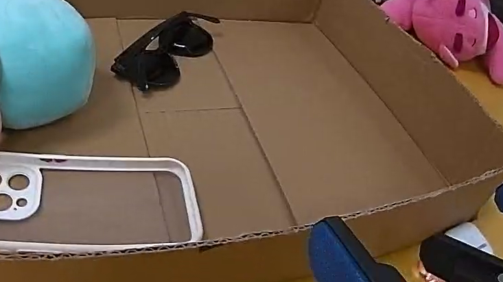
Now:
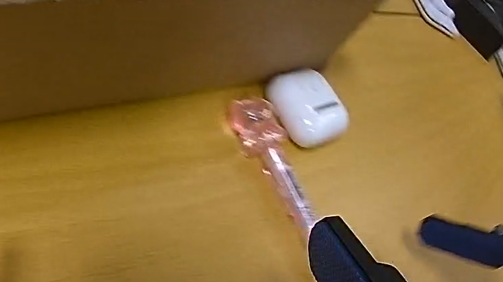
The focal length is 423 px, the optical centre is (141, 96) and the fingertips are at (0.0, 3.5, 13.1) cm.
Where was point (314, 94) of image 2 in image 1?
[471, 241]
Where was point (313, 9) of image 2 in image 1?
[475, 192]
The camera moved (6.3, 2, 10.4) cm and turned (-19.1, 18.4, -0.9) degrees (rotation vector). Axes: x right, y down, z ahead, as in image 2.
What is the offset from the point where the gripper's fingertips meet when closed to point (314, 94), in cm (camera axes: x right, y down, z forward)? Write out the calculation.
Same point in image 1: (471, 241)
Lens distortion: too large to triangulate
Estimated depth ≈ 21.6 cm
Right of the camera ≈ 9.4 cm
Down from the camera ≈ -0.2 cm
Offset = (right, down, depth) - fingertips = (9.4, -0.2, 21.6) - (0.0, 3.5, 13.1) = (9.4, -3.7, 8.5) cm
Would closing now pinch that exact spot? no
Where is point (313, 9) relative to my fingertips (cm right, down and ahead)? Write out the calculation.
Same point in image 1: (475, 192)
Lens distortion: too large to triangulate
Estimated depth ≈ 16.9 cm
Right of the camera ≈ 7.4 cm
Down from the camera ≈ -3.8 cm
Offset = (right, down, depth) - fingertips = (7.4, -3.8, 16.9) - (0.0, 3.5, 13.1) = (7.4, -7.3, 3.8) cm
Would closing now pinch that exact spot? no
